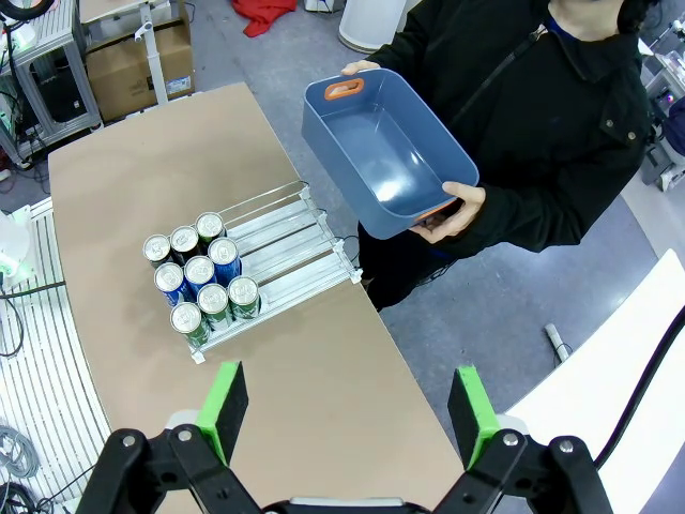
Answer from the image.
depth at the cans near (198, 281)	0.610m
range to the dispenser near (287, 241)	0.819m
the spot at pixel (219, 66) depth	2.140m
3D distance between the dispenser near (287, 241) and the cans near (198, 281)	0.254m
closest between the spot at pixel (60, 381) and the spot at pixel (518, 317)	the spot at pixel (60, 381)
